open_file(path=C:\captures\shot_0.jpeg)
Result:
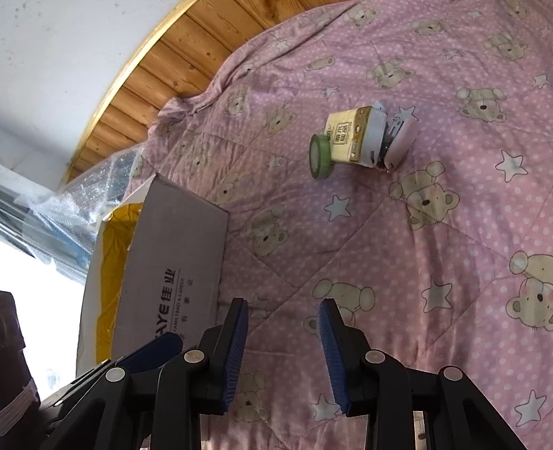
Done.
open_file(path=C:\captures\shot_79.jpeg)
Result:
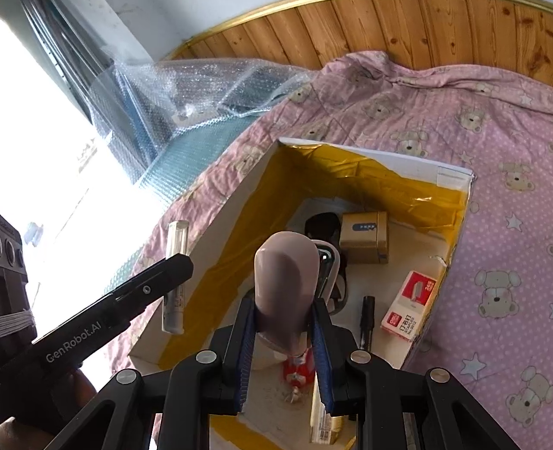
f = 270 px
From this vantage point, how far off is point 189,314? roughly 28.3 cm
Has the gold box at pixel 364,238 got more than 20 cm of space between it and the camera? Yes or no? yes
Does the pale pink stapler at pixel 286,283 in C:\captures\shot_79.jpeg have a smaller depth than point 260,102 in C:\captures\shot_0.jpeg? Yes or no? yes
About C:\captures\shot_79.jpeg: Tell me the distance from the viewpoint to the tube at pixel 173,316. roughly 16.7 cm
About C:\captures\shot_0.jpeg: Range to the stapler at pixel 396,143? roughly 22.2 cm
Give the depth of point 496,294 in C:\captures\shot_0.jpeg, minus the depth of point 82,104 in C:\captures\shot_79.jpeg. -56.3 cm
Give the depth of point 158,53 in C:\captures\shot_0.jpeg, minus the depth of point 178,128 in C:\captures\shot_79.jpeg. -33.8 cm
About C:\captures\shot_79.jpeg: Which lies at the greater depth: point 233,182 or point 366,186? point 233,182
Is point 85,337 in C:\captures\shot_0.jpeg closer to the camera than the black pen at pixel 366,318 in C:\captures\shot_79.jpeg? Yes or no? no
